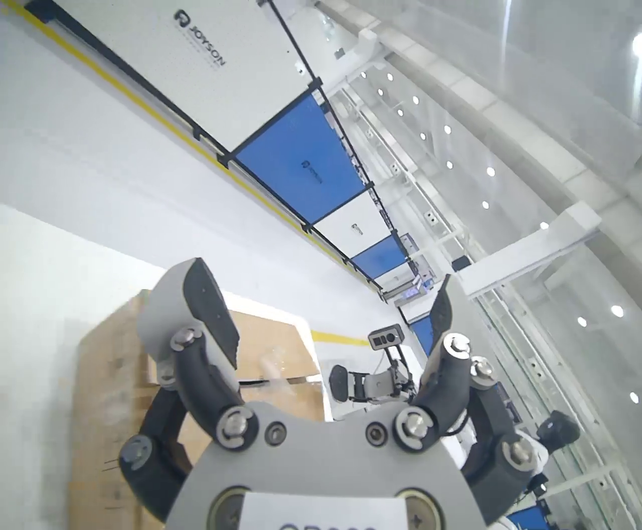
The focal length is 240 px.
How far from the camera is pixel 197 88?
1736mm

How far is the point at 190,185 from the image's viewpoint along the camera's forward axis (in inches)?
67.31

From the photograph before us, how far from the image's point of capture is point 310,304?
249.9 cm

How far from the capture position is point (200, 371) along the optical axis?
0.232ft

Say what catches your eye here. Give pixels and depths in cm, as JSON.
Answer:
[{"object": "white wall panel", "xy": [201, 45], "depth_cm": 150.8}, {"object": "blue panel", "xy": [305, 168], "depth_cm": 267.1}]

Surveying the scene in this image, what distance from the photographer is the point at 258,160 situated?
2424 millimetres

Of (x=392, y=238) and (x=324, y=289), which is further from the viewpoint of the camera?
(x=392, y=238)

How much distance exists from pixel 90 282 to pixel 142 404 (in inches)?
10.86

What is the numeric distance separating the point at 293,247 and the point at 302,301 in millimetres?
769

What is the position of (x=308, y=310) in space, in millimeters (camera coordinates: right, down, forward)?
(-186, 451, 2391)

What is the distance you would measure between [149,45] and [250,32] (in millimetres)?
656

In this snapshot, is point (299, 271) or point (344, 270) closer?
point (299, 271)

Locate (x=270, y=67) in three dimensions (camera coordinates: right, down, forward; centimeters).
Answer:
(-43.9, -151.6, 177.7)

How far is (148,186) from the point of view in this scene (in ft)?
4.416

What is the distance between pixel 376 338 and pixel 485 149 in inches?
333.10

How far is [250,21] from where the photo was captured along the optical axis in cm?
148.6

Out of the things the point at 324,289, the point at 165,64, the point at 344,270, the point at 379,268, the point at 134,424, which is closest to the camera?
the point at 134,424

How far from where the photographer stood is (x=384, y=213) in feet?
12.194
